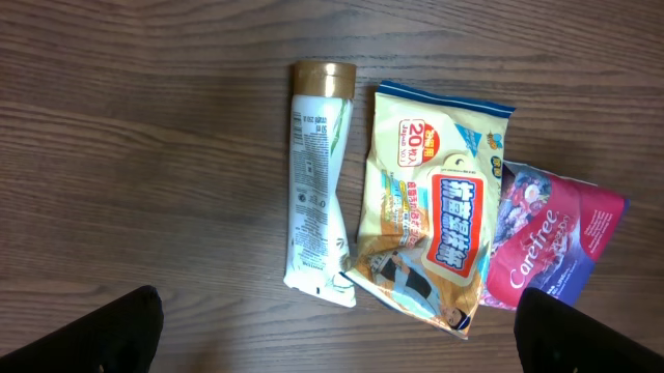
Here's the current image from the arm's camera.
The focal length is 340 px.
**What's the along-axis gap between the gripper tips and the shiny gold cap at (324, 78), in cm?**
18.4 centimeters.

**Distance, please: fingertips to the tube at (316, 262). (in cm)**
20.2 centimeters.

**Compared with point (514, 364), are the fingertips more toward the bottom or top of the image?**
Top.

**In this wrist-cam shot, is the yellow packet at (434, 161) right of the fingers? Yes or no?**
Yes.

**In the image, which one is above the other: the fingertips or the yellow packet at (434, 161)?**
The yellow packet at (434, 161).

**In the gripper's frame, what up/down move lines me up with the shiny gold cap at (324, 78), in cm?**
3.6 centimeters up.

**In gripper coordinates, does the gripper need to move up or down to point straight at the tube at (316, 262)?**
Down.

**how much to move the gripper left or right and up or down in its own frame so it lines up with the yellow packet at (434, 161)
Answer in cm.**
8.3 centimeters right; 3.0 centimeters down.

